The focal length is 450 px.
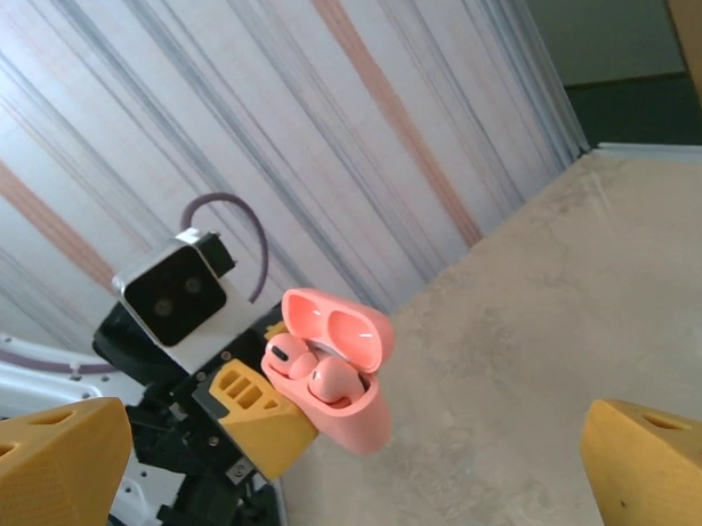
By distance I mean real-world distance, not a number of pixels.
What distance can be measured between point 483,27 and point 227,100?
0.437 metres

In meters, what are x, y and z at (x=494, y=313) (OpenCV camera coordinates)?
(0.196, 0.068, 0.611)

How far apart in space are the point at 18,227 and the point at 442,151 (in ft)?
2.213

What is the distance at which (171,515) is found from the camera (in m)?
0.434

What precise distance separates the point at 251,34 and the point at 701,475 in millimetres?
727

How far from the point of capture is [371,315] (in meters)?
0.156

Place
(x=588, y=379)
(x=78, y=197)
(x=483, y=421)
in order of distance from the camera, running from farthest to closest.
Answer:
(x=78, y=197) > (x=483, y=421) > (x=588, y=379)

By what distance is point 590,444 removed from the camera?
92 mm

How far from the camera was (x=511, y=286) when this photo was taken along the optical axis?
2.072 ft

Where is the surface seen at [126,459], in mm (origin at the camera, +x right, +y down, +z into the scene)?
(-48, 42, 95)

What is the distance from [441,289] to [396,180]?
0.202 metres

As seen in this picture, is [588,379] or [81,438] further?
[588,379]

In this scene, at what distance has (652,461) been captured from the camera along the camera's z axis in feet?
0.242

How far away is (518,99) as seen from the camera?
792mm

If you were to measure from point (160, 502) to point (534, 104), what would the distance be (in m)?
0.818

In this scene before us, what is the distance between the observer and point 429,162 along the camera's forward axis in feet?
2.575

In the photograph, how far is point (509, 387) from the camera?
502 mm

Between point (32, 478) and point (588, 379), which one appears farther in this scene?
point (588, 379)

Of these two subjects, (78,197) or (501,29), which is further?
(501,29)

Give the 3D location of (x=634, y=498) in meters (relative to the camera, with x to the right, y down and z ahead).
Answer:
(0.050, 0.041, 0.079)

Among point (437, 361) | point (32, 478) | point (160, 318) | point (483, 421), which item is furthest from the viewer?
point (437, 361)

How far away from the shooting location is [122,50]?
623 millimetres

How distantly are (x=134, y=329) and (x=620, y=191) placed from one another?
0.662m
